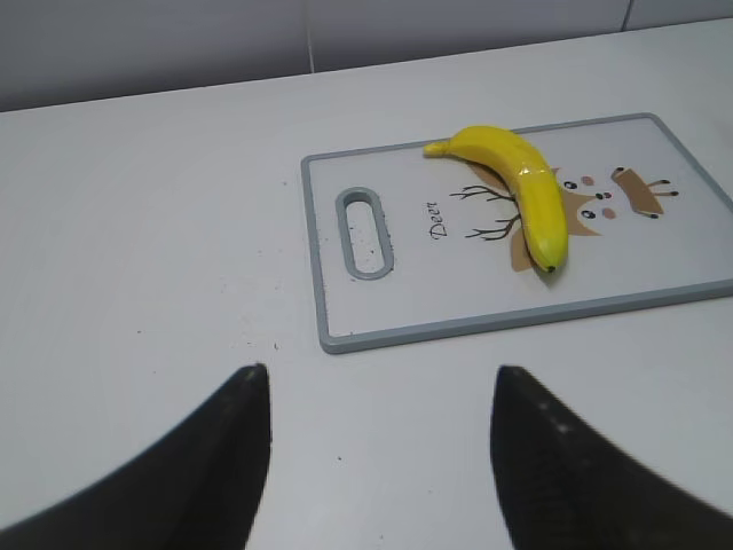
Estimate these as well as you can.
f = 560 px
Operator: depth check: the surface at <265, 383> vs the surface at <448, 422>, which is farther
Reply in plain English.
Robot: That would be the surface at <448, 422>.
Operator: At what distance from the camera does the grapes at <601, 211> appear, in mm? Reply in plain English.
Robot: I don't see any grapes in this image.
Operator: the depth at the board at <402, 297>, in mm? Reply in plain English.
Robot: About 440 mm.
Operator: If I'm looking through this camera, how far away is the surface at <125, 122>, in mm? Reply in plain English.
Robot: I'd say 617 mm.
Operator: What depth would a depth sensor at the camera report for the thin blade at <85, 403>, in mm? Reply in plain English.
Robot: This photo doesn't show any thin blade.
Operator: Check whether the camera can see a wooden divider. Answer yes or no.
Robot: No
